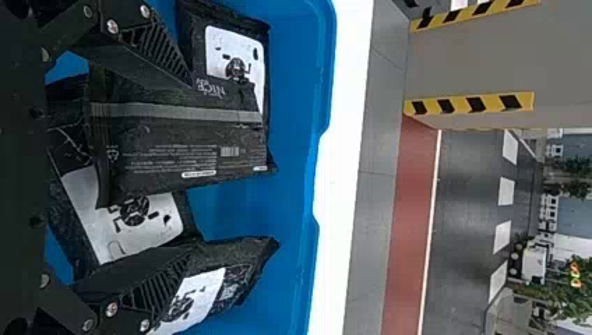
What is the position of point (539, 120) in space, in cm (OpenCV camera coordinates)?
(158.7, -30.3, 198.9)

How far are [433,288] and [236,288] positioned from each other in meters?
3.257

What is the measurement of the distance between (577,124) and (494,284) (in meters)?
4.576

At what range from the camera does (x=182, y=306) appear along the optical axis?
0.210m

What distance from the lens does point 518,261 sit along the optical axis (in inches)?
253.53

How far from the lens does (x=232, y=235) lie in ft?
0.952

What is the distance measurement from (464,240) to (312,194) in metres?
4.144

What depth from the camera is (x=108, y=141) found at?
0.175 metres

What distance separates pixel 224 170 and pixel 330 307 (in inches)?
11.53

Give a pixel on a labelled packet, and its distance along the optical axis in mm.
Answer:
(140, 215), 196 mm

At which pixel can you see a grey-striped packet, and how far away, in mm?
(194,137), 211 mm

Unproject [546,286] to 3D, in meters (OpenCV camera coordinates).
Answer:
(5.021, 2.459, 6.122)

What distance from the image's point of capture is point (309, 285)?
269 millimetres

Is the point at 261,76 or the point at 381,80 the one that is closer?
the point at 261,76

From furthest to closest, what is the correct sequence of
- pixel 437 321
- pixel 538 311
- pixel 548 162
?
pixel 548 162, pixel 538 311, pixel 437 321

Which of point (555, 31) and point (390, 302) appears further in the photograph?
point (390, 302)

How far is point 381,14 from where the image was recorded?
1.955 m

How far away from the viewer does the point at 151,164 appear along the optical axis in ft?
0.611

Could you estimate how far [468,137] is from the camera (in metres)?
3.669
